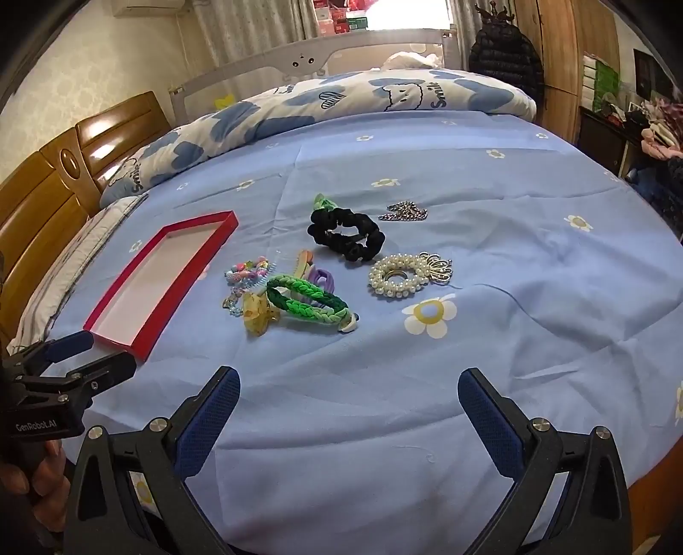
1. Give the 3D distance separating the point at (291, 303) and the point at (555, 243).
roughly 0.323 metres
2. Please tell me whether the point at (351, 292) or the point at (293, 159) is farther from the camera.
the point at (293, 159)
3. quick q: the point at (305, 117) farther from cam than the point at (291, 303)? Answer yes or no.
yes
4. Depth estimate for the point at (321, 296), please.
roughly 0.233 metres
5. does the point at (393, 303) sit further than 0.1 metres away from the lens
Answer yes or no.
yes
